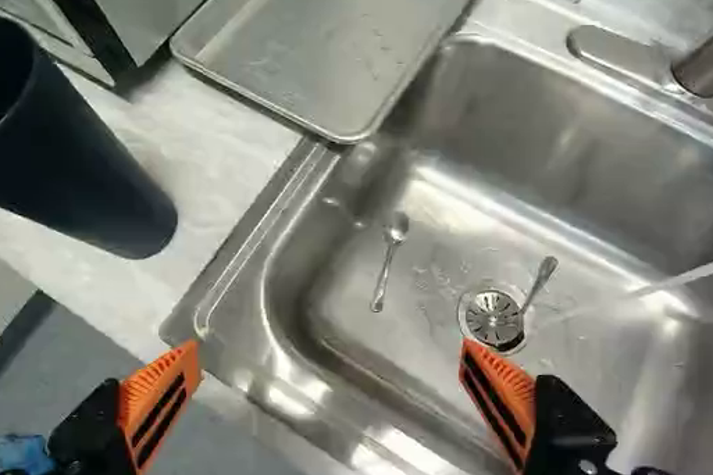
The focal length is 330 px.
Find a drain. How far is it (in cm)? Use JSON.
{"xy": [491, 314], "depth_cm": 49.7}
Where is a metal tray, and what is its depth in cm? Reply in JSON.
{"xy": [321, 29], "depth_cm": 36.7}
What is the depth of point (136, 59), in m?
0.31
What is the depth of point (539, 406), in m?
0.12
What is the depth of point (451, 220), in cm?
52.1
